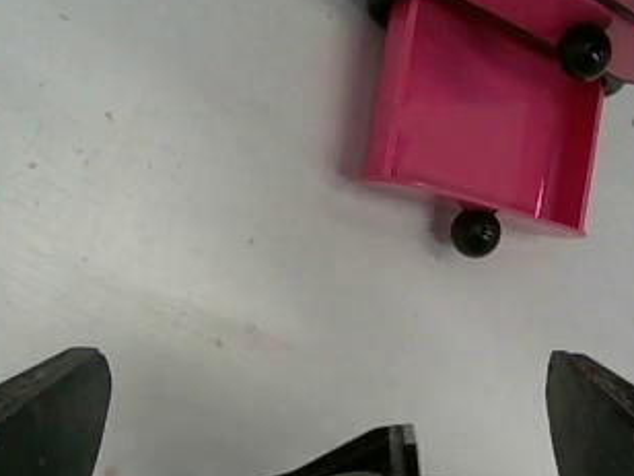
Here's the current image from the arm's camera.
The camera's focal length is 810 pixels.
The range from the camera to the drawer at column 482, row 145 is 50.9 cm.
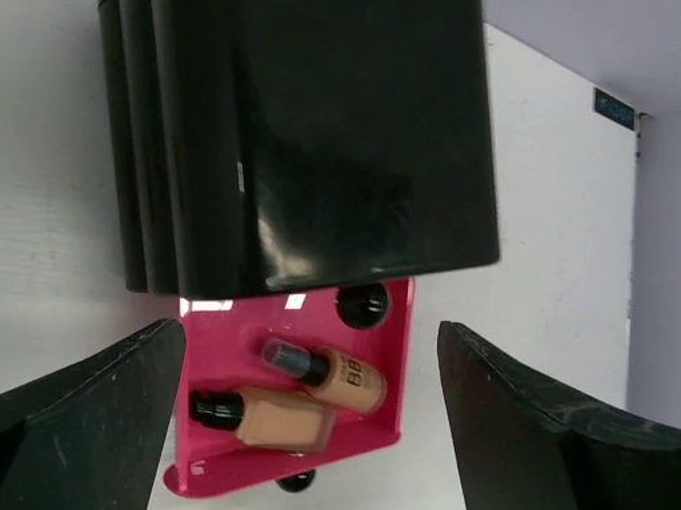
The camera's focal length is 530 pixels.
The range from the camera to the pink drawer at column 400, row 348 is 38.4 cm.
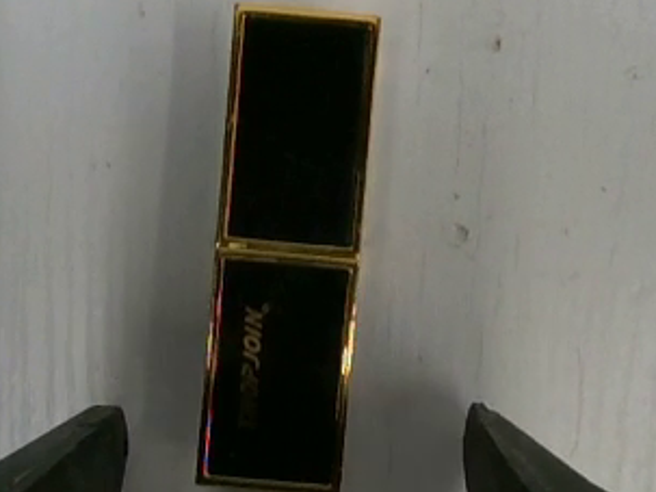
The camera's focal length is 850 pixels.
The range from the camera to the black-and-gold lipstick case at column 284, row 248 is 13.0 cm.
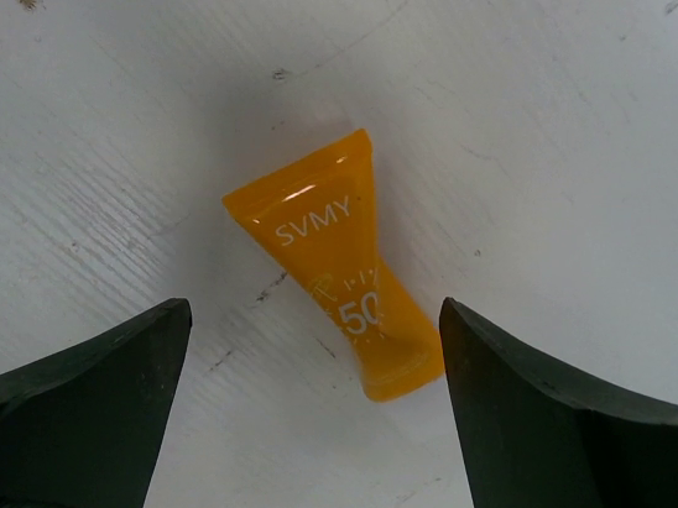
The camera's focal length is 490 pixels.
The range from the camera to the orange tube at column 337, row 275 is 14.0 cm.
